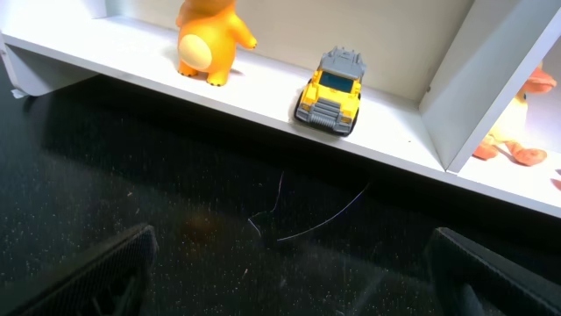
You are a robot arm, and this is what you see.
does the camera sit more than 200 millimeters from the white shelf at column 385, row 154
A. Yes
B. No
A

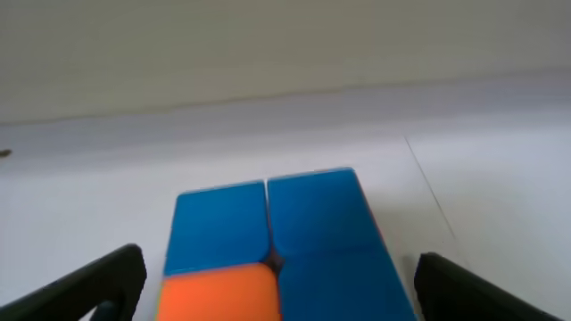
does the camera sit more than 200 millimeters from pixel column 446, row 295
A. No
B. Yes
A

